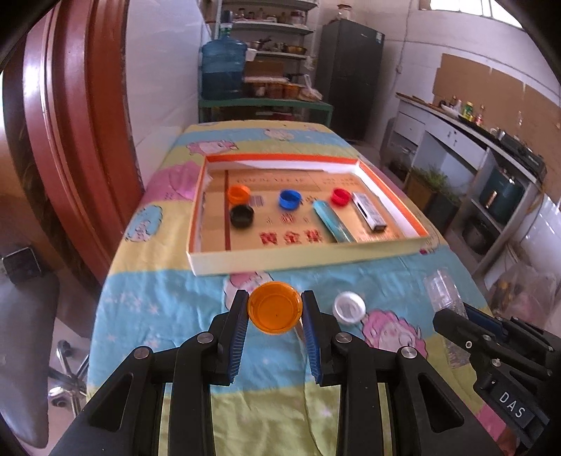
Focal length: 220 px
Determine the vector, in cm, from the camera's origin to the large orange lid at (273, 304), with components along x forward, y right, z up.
11.7, -0.2, -3.6
